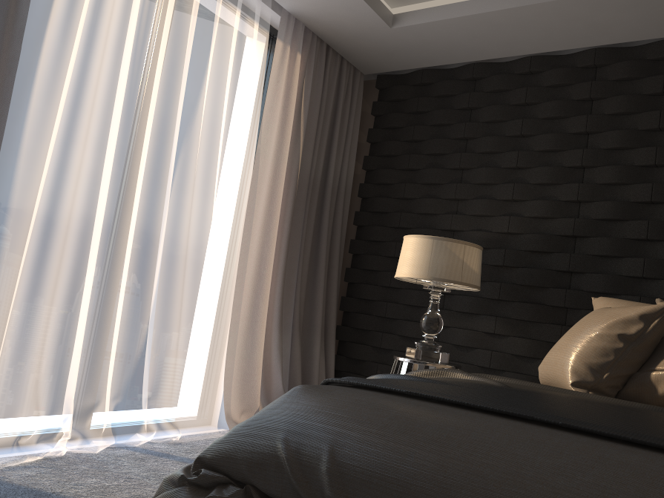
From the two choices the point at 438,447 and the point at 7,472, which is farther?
the point at 7,472

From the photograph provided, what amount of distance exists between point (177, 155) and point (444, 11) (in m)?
1.67

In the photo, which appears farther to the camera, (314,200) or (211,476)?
(314,200)

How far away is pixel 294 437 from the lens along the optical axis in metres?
1.67

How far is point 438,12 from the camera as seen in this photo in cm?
367

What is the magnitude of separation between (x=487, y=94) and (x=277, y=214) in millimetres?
1513

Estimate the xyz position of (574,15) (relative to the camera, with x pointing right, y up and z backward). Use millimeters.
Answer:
(1268, 1226, -3294)

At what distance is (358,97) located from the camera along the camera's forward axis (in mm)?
4708

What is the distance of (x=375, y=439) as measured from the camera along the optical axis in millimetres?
1538

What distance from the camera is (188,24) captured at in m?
3.33

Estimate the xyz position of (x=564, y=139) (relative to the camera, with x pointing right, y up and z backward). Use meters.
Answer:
(1.33, 0.63, -3.62)

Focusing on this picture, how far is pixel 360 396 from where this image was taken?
1774mm

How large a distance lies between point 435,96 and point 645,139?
145 centimetres

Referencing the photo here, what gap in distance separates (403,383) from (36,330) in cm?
170

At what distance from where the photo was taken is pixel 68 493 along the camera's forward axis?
2.48m

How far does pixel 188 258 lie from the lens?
353 cm

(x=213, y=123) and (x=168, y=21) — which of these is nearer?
(x=168, y=21)

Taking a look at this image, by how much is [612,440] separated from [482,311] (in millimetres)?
2404

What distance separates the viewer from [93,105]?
9.67ft

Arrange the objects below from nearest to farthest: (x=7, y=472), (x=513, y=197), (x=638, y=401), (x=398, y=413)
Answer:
(x=398, y=413)
(x=638, y=401)
(x=7, y=472)
(x=513, y=197)

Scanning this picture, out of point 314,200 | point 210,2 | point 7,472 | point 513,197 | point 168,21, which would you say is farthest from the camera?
point 314,200

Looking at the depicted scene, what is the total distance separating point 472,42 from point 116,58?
2015mm

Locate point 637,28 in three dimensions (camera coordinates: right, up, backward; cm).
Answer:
(161, 117, -329)
